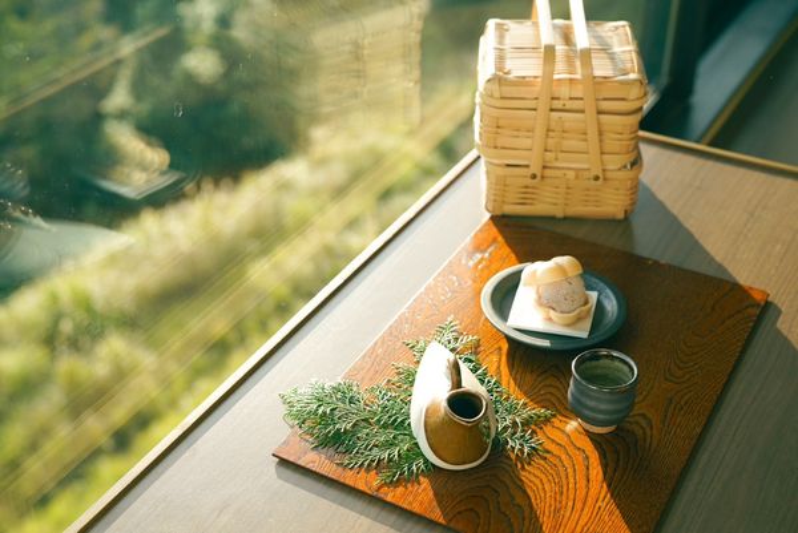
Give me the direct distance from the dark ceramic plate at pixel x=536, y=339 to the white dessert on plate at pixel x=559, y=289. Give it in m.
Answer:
0.05 metres
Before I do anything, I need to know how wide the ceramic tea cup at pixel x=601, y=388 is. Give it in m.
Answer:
0.08 metres
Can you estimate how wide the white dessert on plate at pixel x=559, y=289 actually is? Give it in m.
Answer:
0.07 metres
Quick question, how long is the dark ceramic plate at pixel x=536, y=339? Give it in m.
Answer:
0.15 metres
